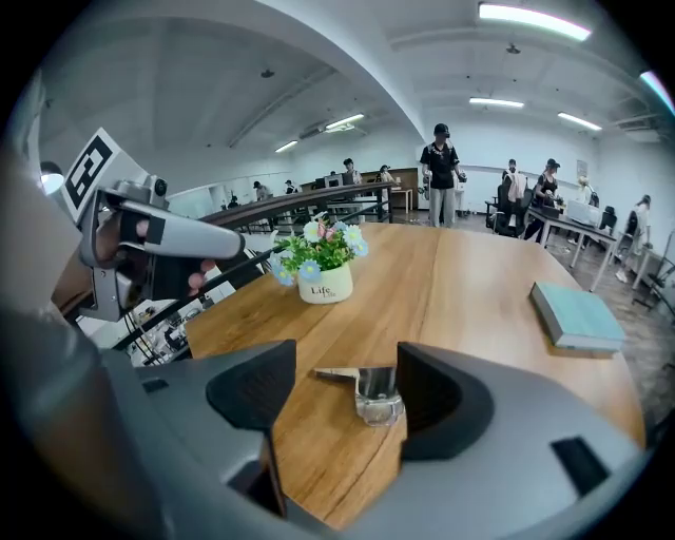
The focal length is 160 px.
How far does the point located at (475, 316) lie from the point of view of this shot, in m? Tell me briefly.
Somewhere near 0.24m.

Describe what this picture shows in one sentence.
A gripper's wide-angle camera looks over a wooden table with a pot of flowers, a clear glass and a teal book-like object on it, while another gripper device is held at the left and people stand and sit in a large white room behind.

Which is closer to the camera if you compare the spot at pixel (352, 243) and the spot at pixel (210, 177)? Tell me briefly.
The spot at pixel (352, 243) is nearer.

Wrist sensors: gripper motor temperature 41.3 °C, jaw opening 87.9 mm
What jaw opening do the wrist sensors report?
The reported jaw opening is 87.9 mm.

Determine the distance from the spot at pixel (469, 226) to the spot at pixel (409, 137). (Unit: m) Tell me briefly.
I'd say 3.44m.

How far apart are the spot at pixel (309, 386) and the point located at (475, 316) in real space, point to point, in m? Tell me briefly.
I'd say 0.31m.

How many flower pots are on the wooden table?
Just one

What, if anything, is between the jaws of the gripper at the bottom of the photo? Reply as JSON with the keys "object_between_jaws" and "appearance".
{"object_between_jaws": "glass", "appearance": "small and clear"}

